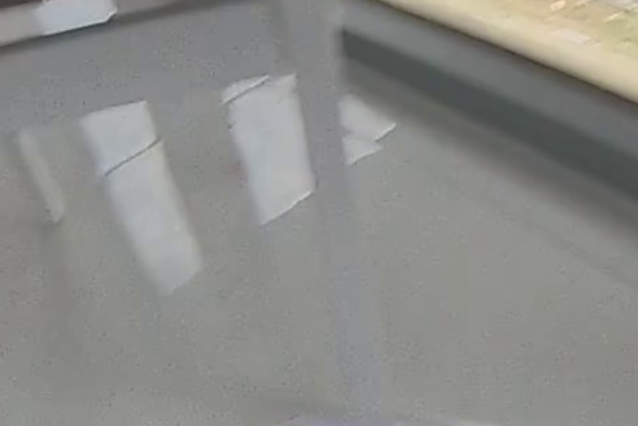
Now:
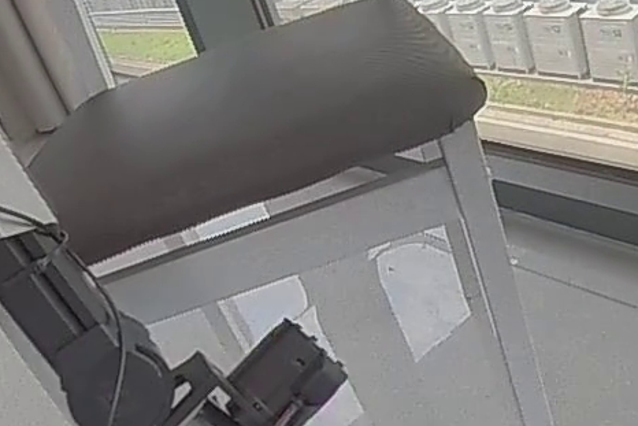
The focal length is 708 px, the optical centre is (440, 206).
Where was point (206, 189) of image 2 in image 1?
out of view
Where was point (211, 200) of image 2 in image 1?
out of view
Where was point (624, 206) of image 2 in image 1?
[509, 94]
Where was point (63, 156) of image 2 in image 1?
out of view
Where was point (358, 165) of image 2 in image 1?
out of view
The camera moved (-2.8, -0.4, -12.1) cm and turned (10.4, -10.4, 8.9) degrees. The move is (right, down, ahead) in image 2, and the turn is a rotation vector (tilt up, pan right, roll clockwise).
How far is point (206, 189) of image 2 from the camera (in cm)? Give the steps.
Same point in image 1: out of view, so can't triangulate
Depth by eye ≈ 40.2 cm
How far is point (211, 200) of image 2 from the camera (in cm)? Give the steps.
Same point in image 1: out of view, so can't triangulate
Depth by eye ≈ 40.1 cm
